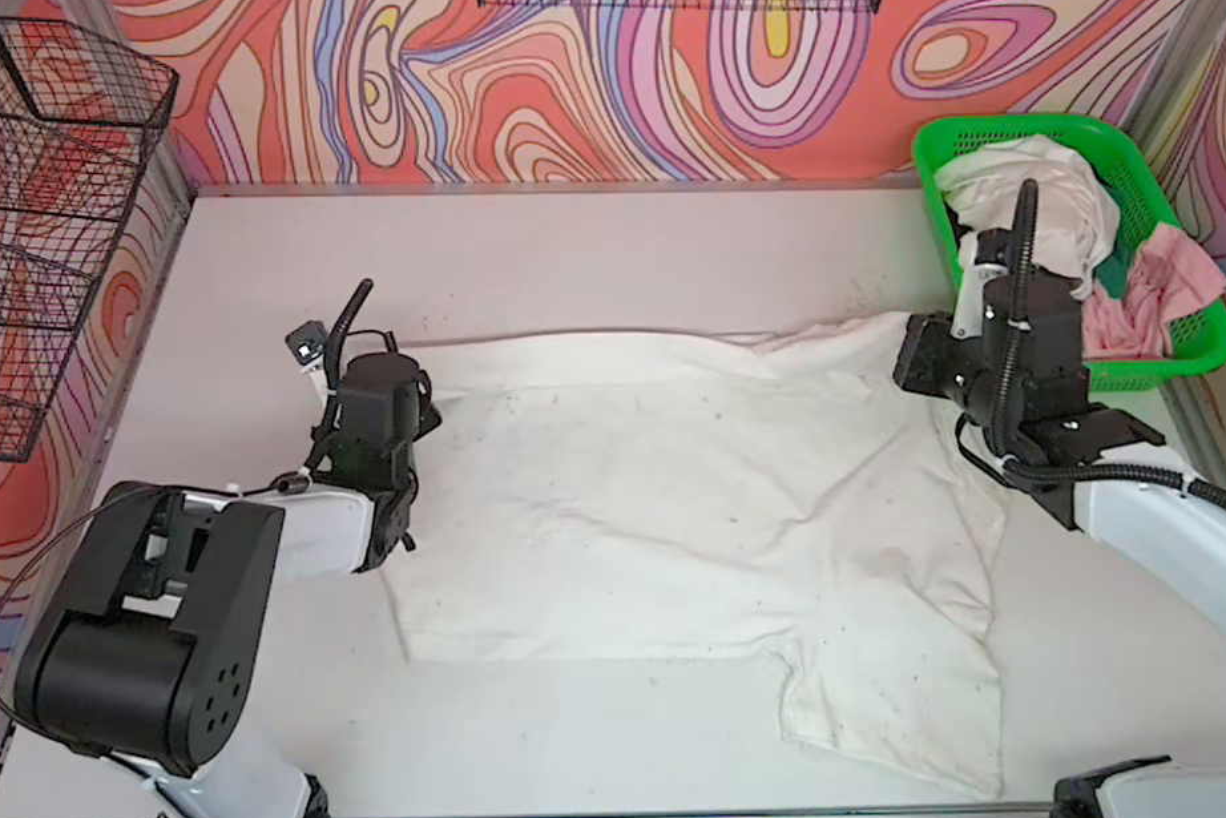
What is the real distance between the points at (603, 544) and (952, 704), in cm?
33.4
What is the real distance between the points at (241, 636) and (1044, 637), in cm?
70.3
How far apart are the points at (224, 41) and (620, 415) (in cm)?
62.0
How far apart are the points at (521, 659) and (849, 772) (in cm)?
29.0
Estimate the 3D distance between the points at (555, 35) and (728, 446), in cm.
50.5
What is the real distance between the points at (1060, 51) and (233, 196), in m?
1.042
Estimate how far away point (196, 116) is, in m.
1.186
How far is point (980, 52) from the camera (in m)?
1.147
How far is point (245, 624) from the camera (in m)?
0.494
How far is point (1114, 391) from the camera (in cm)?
102.7
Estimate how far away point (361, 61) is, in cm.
113.9
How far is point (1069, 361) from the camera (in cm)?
67.6
